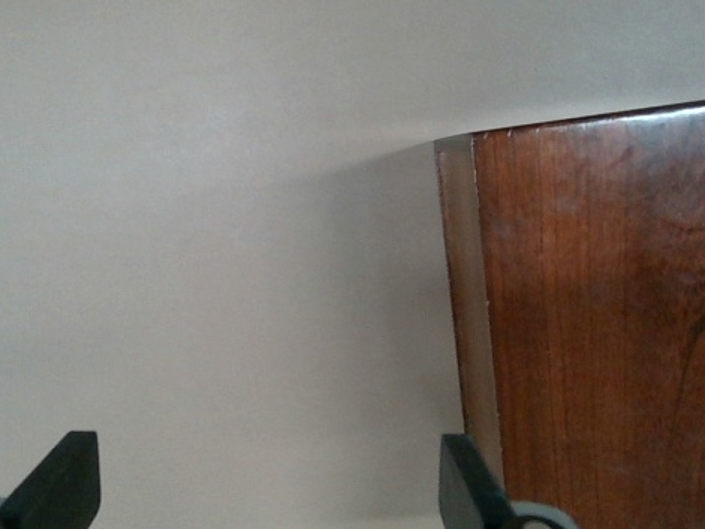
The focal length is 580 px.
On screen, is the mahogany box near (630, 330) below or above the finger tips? above
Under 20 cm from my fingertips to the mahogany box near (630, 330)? no
